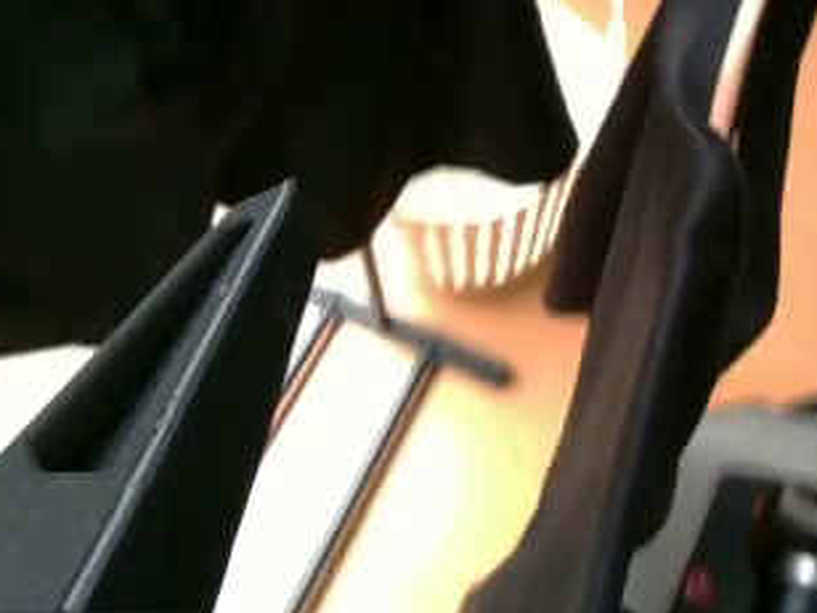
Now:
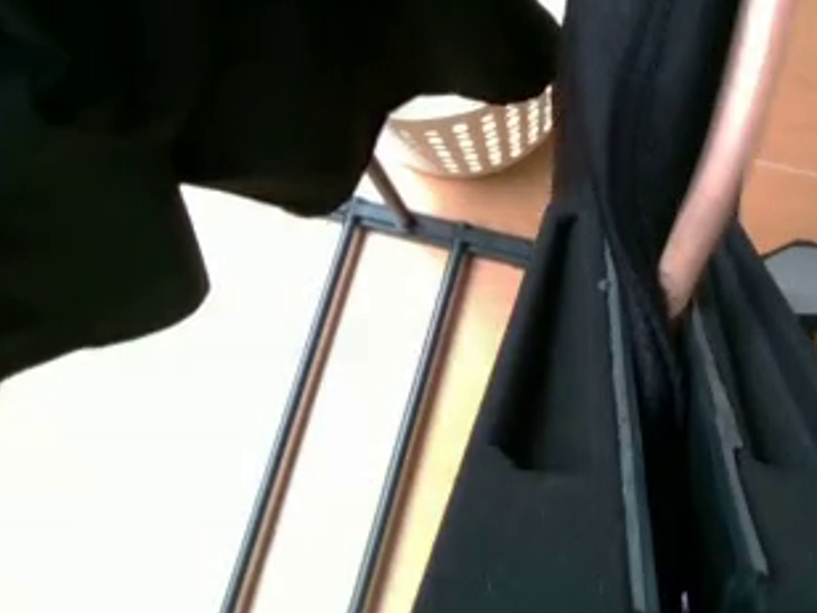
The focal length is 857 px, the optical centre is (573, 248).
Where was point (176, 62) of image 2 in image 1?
[259, 73]
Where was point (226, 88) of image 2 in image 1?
[286, 114]
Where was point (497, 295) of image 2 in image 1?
[454, 411]
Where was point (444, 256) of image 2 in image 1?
[412, 359]
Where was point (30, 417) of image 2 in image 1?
out of view
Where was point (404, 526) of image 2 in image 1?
out of view
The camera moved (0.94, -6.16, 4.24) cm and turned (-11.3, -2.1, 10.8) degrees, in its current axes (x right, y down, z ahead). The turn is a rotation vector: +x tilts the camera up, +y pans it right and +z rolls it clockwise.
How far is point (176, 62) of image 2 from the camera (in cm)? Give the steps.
In image 1: (259, 73)
Lens distortion: small
Without the rotation = (259, 73) rotated by (11.3, 2.1, -10.8) degrees = (233, -44)
Parallax in y = -44 - 62 = -106 px
Pixels from centre = -44 - 248 = -292 px
Depth = (focal length * move down - pixels from centre * move ahead) / parallax = (857 * (-6.16) - (-292) * 4.24) / (-106) = (-5279.12 - (-1238.08)) / (-106) = -4041.04 / (-106) = 38.1 cm
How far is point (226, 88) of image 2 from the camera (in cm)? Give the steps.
In image 1: (286, 114)
Lens distortion: small
Without the rotation = (286, 114) rotated by (11.3, 2.1, -10.8) degrees = (271, -7)
Parallax in y = -7 - 88 = -95 px
Pixels from centre = -7 - 248 = -255 px
Depth = (focal length * move down - pixels from centre * move ahead) / parallax = (857 * (-6.16) - (-255) * 4.24) / (-95) = (-5279.12 - (-1081.2)) / (-95) = -4197.92 / (-95) = 44.2 cm
